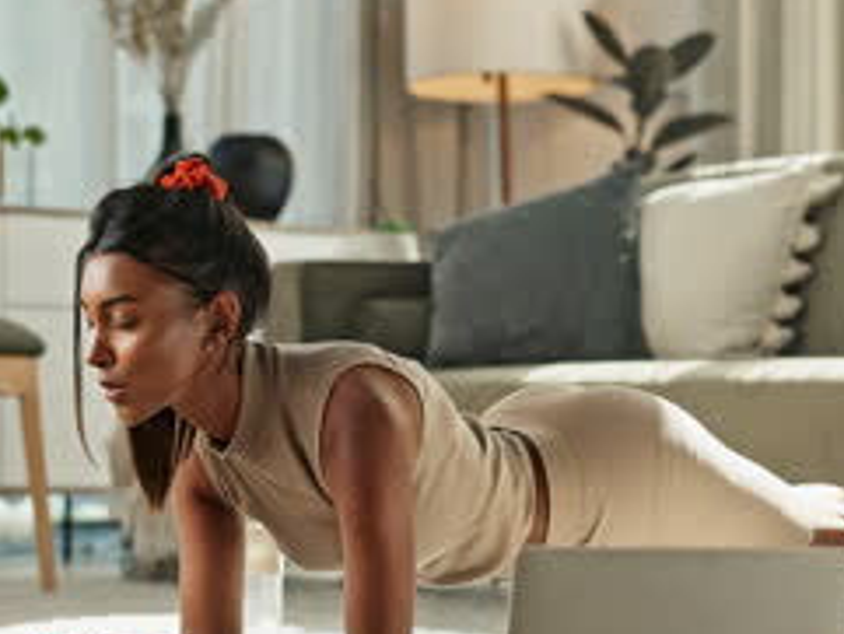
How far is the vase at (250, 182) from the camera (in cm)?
552.3
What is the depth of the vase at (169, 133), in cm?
553.9
